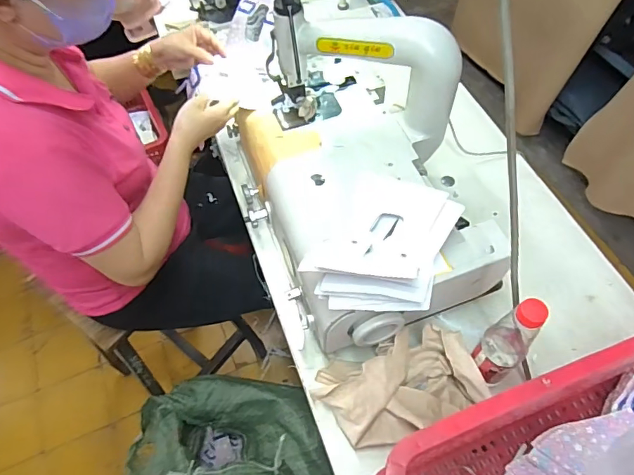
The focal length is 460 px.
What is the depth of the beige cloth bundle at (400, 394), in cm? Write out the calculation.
Opposite edges: (334, 419), (469, 352)
True span ~ 20.5 cm
Span in pixels = sqrt((469 - 334)**2 + (419 - 352)**2) = 151 px
Depth = focal length * true span / span in pixels = 460 * 20.5 / 151 = 62.5 cm
